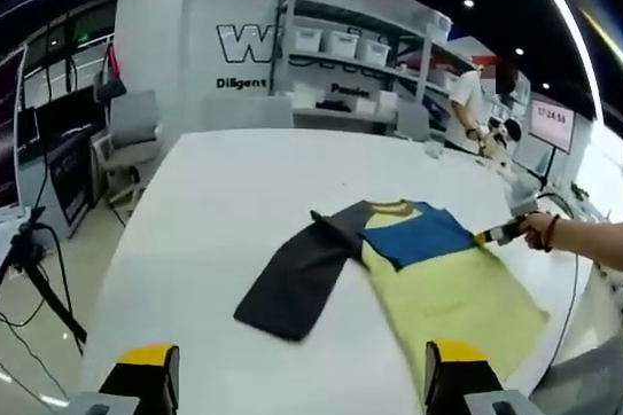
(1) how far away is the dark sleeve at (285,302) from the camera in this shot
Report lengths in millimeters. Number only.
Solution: 281
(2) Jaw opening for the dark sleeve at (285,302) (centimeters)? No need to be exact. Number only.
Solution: 9
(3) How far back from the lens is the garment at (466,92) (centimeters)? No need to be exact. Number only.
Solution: 114
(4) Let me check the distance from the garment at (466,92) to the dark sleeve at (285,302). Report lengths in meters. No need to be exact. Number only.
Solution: 1.84
